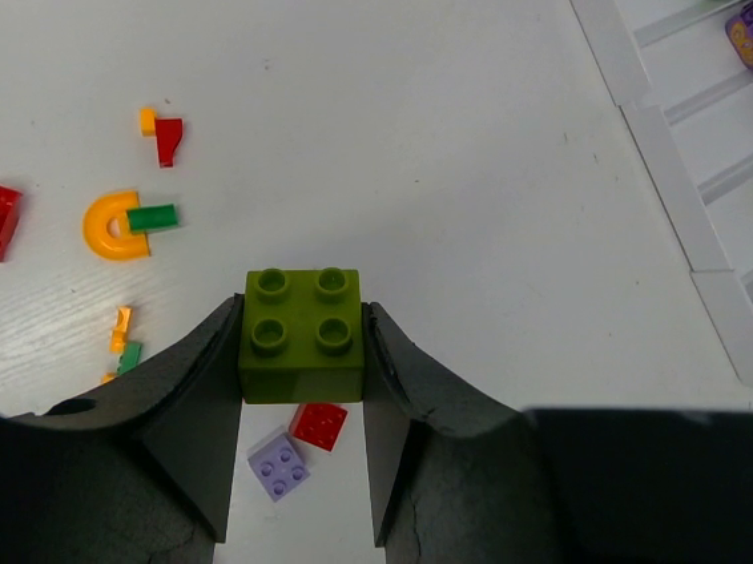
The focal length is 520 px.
Question: Please work out how wide the purple block @ (278, 467) is. Use a full sentence.
Answer: To fit around the purple block @ (278, 467), the fingers should spread 3.1cm.

Question: I need to know which of the lime brick @ (302, 323) and the green bar @ (145, 218) is farther from the camera. Use a full sentence.
Answer: Between the lime brick @ (302, 323) and the green bar @ (145, 218), the object deeper in the scene is the green bar.

Question: In three-dimensional space, how far apart are the lime brick @ (302, 323) and the purple block @ (278, 467)? Use a full sentence.
Answer: From the lime brick @ (302, 323) to the purple block @ (278, 467) it is 26.9cm.

Question: distance camera the purple block @ (278, 467)
Use a full sentence.
Answer: Looking through the camera, the purple block @ (278, 467) is about 36.4cm away.

